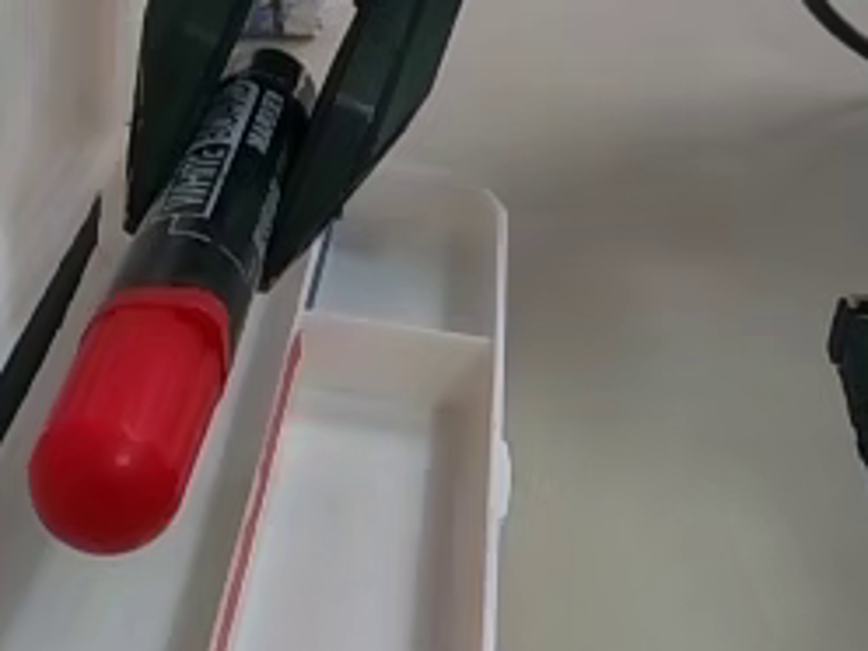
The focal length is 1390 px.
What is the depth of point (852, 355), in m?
0.101
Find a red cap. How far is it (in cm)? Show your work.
Pixel: (110, 474)
Edges: (64, 391), (202, 443)
Size in pixels = sqrt((202 - 64)**2 + (443 - 391)**2) = 147 px
Physical size ~ 1.7 cm
Depth = focal length * physical size / size in pixels = 1390 * 1.7 / 147 = 16.1 cm
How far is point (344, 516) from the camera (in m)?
0.229
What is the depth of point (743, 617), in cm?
21.7
